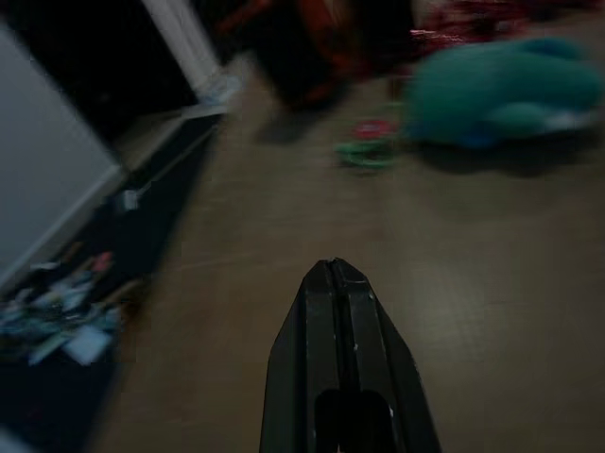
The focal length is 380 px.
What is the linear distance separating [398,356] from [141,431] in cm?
13.9

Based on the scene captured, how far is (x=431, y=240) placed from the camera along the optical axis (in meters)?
0.179

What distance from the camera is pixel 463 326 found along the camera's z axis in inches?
5.71

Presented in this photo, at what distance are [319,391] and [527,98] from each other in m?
0.184

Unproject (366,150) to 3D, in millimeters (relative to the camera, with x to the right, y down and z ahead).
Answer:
(40, -49, 246)

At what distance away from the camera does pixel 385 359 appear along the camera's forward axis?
0.071m

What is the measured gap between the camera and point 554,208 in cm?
16.7

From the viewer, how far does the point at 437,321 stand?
5.91 inches

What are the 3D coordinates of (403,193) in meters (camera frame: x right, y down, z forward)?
(0.054, -0.018, 0.209)

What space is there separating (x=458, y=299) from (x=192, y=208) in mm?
195

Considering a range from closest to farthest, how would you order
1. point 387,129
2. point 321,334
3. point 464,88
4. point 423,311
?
point 321,334, point 423,311, point 464,88, point 387,129

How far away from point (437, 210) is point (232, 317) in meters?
0.115

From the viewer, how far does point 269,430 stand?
6.4 centimetres

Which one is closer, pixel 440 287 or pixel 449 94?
pixel 440 287

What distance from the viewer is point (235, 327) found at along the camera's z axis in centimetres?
18.3

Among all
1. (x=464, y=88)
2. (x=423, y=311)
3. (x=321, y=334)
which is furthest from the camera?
(x=464, y=88)

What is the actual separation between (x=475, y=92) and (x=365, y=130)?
76 mm

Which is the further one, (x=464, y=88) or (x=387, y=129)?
(x=387, y=129)

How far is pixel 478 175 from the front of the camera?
0.199 m

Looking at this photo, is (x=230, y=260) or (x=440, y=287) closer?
(x=440, y=287)

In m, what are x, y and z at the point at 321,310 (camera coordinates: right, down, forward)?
(0.004, 0.018, 0.081)

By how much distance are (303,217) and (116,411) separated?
13.5cm

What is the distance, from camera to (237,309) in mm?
192
